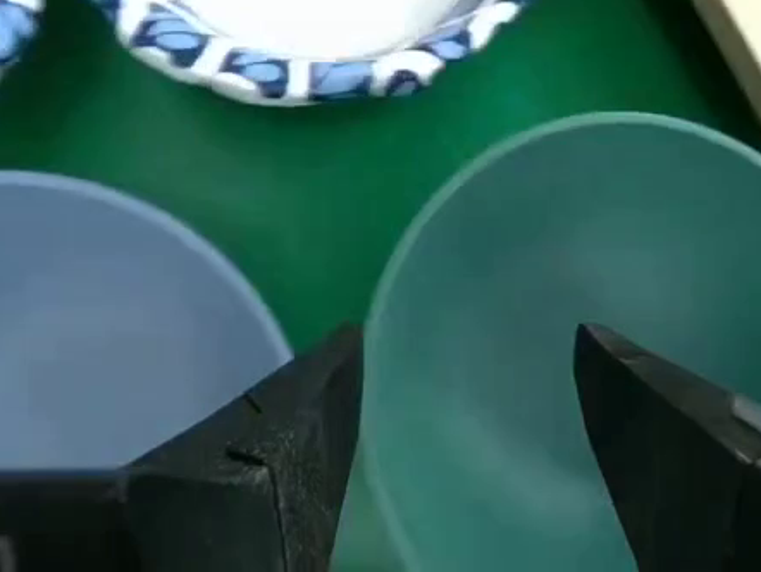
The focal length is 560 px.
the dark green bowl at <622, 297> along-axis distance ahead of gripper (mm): 85
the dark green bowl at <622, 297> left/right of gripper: right
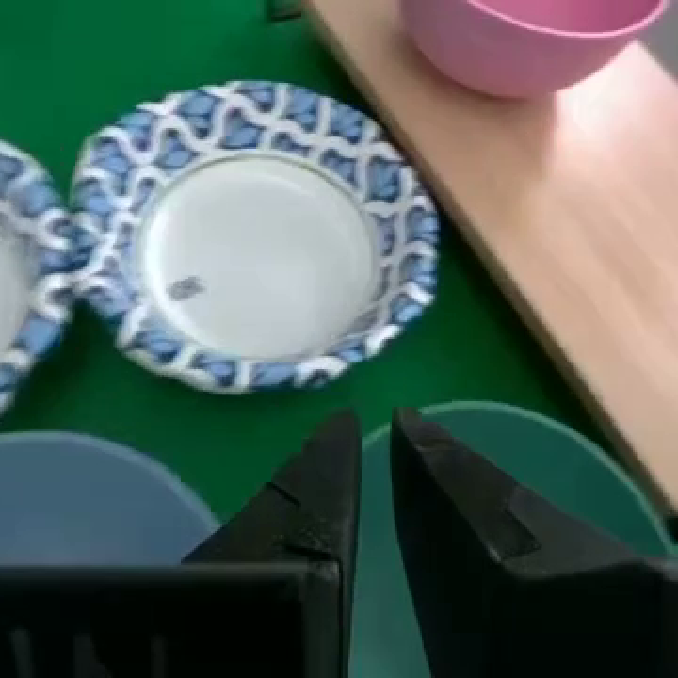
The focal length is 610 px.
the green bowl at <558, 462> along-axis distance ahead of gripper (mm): 119
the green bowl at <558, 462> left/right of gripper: right
